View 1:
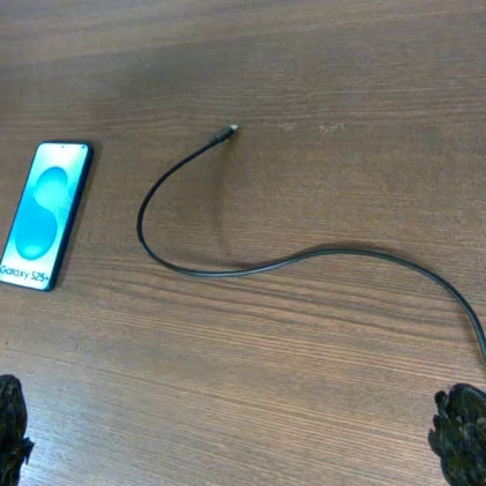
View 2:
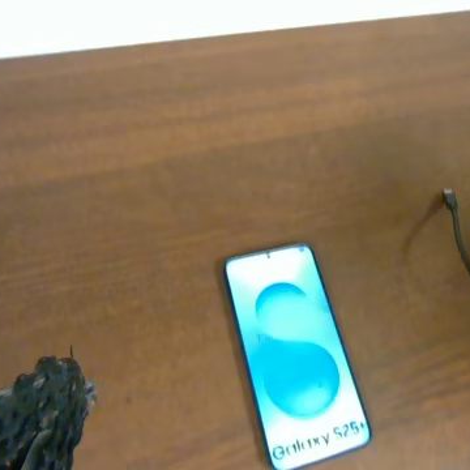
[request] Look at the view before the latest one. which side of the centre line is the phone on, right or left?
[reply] left
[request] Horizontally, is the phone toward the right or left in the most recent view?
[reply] right
